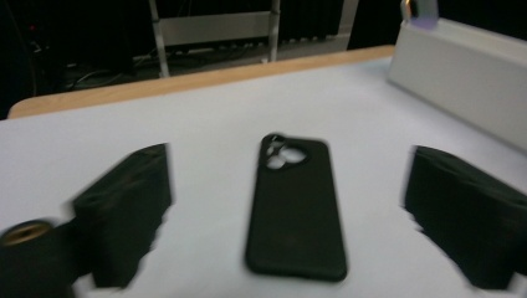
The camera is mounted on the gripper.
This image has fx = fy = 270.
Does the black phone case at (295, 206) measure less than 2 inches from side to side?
No.
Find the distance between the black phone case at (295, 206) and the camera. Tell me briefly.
9 inches or so.
